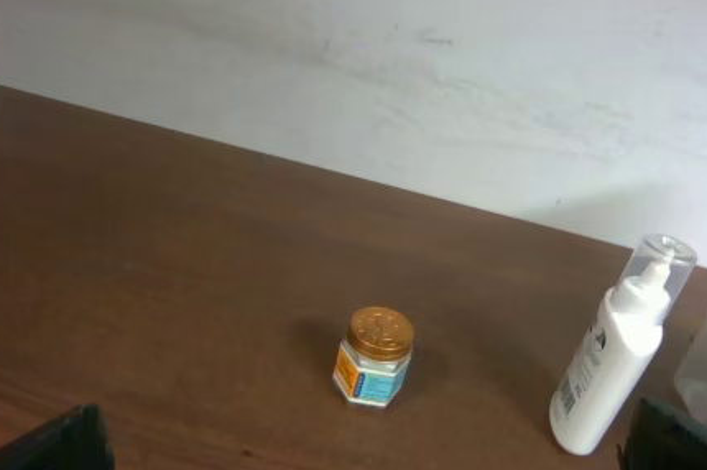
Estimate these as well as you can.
From the camera's view, to which side is the white bottle near (622, 339) displaced from the gripper, left or right?
right
Scanning this image right to left, as in Arabic, would you reach the white bottle near (622, 339) before or after the centre?
before
